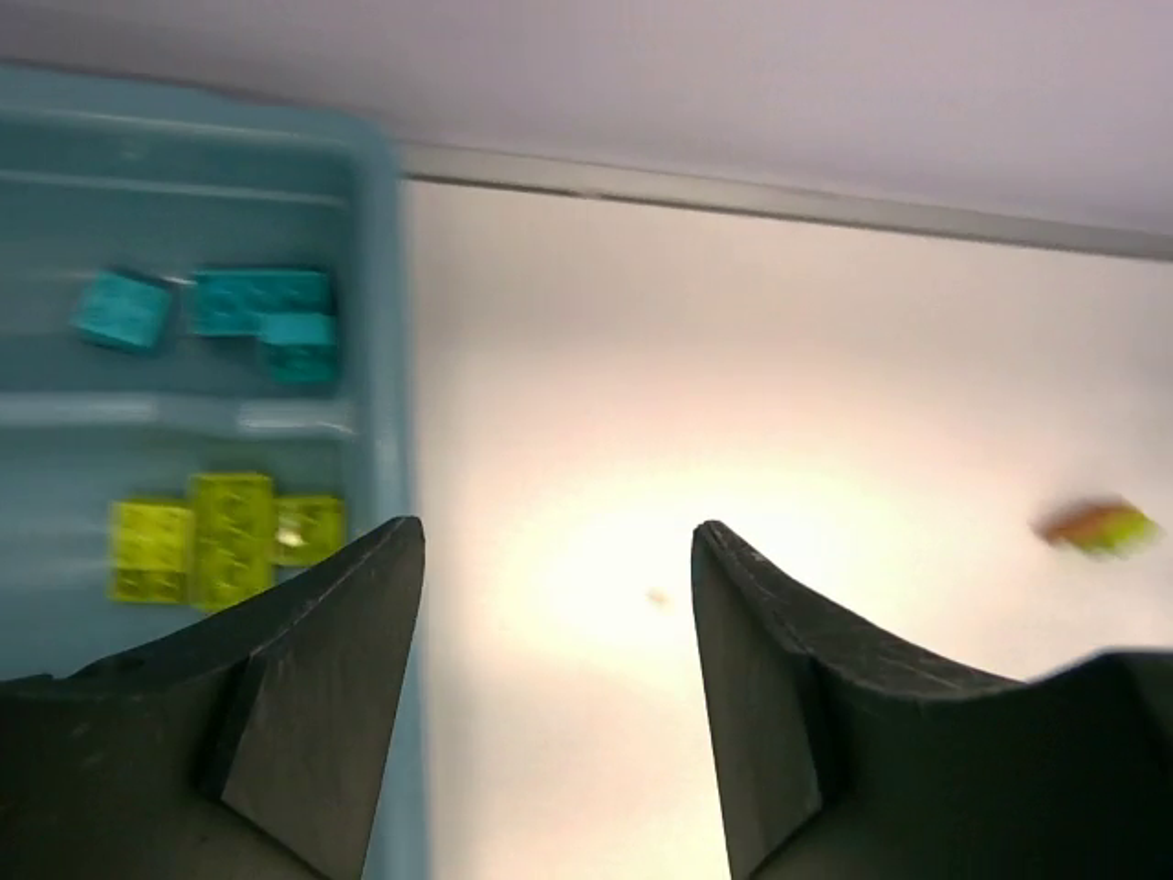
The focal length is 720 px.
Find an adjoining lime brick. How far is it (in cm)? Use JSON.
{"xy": [312, 521], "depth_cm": 35.2}
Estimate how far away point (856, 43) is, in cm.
36.9
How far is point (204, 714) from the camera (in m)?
0.065
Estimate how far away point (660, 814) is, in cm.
41.5
